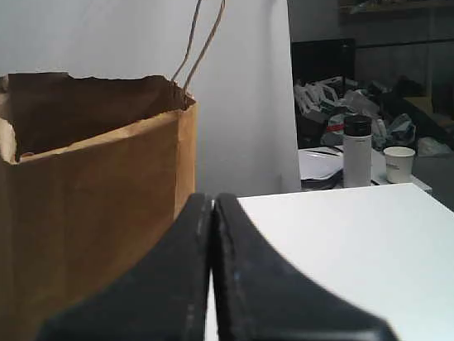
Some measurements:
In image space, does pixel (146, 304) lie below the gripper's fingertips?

yes

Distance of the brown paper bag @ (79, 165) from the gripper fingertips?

14.9 cm

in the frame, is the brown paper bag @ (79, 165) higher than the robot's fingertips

yes

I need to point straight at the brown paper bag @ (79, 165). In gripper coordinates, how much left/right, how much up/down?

left by 7.7 cm, then down by 3.2 cm

